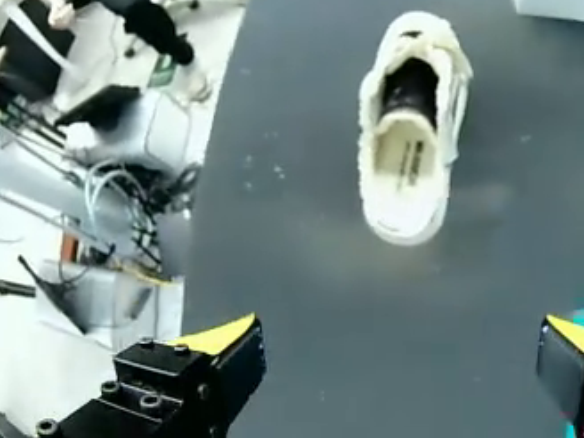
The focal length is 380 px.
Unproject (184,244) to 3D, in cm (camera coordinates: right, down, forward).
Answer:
(-34.3, 8.2, 115.0)

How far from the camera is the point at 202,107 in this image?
4.415 feet

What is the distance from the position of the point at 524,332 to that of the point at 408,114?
0.775ft

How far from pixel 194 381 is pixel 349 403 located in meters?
0.303

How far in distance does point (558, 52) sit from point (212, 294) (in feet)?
1.655

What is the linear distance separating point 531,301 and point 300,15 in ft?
1.494

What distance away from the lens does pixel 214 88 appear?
4.554ft

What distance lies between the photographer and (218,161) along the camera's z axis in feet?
1.442

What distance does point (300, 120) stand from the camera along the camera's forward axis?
419mm

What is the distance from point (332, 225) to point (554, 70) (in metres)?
0.326

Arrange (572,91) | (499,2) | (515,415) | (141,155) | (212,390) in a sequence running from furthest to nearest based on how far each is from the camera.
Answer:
(141,155) → (499,2) → (572,91) → (515,415) → (212,390)

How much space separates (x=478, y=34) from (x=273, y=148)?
11.31 inches

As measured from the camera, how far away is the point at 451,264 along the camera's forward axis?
1.104 ft

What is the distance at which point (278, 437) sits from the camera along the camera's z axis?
1.151 feet

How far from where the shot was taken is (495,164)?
0.343m

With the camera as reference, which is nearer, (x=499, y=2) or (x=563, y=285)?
(x=563, y=285)

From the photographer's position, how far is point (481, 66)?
371 mm

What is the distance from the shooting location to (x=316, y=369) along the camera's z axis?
1.162 feet

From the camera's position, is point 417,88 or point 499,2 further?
point 499,2

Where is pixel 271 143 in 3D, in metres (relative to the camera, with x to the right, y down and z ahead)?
(-0.025, -0.084, 0.423)

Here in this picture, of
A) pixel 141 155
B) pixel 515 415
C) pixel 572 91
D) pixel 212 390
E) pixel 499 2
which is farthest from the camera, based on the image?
pixel 141 155

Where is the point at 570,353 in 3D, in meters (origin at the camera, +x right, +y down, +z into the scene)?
(0.062, 0.034, 0.065)

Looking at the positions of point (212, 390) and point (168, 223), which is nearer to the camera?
point (212, 390)
